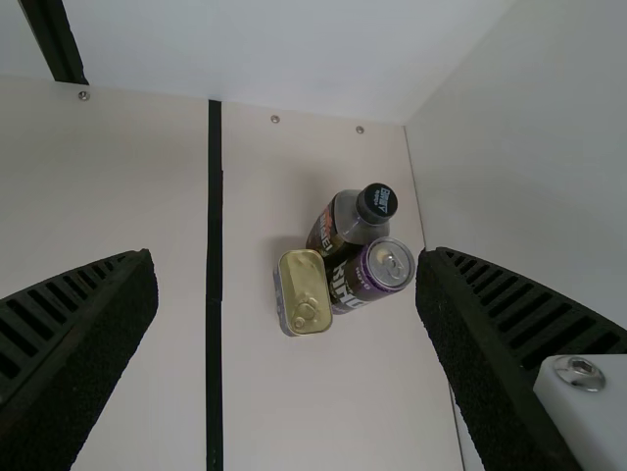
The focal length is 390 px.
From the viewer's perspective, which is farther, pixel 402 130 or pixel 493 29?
pixel 402 130

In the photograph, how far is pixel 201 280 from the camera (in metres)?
0.47

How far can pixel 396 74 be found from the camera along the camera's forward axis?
1.770 feet

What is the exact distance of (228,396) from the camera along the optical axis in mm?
432

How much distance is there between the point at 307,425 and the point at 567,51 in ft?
1.58

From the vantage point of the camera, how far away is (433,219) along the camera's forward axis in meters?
0.57

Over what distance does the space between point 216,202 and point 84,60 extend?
0.769 feet

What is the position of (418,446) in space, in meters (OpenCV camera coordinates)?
(0.131, 0.265, 0.478)

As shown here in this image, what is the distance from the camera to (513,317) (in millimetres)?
79

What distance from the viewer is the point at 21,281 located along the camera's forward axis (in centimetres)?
41.0

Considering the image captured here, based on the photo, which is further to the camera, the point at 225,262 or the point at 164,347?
the point at 225,262

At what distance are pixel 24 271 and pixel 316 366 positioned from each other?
34.6 cm

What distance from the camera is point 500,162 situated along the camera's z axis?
1.493ft

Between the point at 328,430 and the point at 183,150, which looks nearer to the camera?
the point at 328,430

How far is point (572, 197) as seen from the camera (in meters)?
0.37

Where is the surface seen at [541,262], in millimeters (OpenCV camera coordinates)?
(237, 29, 399)

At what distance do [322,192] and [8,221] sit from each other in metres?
0.38
